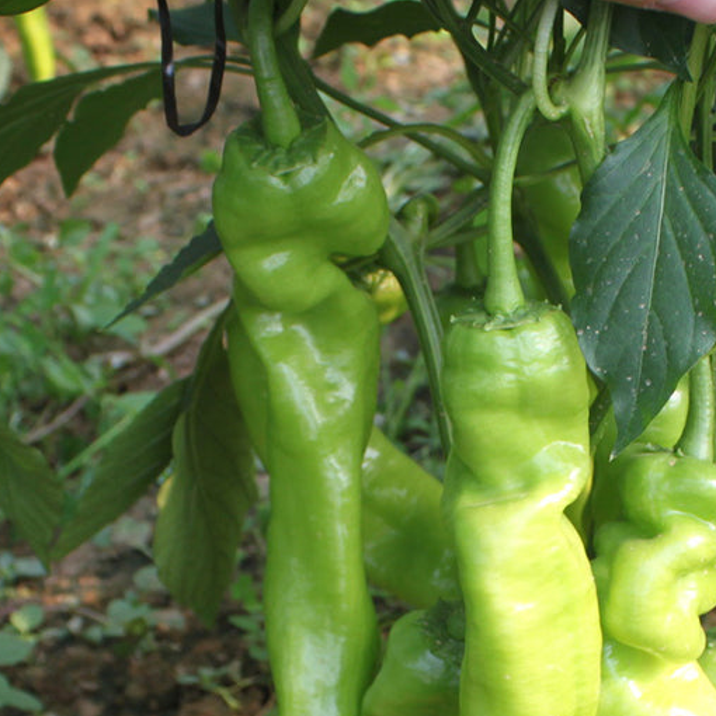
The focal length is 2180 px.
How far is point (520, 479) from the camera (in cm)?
45.5
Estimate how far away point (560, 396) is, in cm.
45.3
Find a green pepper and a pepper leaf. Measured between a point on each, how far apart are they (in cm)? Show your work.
Green pepper: pixel (527, 670), depth ≈ 45.4 cm
Pepper leaf: pixel (650, 267), depth ≈ 46.4 cm
Difference in the image plane ≈ 8.9 cm
Depth difference = 46.4 - 45.4 = 1.0 cm
Total distance = √(difference in the image plane² + depth difference²) = √(8.9² + 1.0²) = 9.0 cm
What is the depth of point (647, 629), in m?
0.476
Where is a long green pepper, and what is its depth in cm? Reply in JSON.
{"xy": [302, 393], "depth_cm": 49.4}
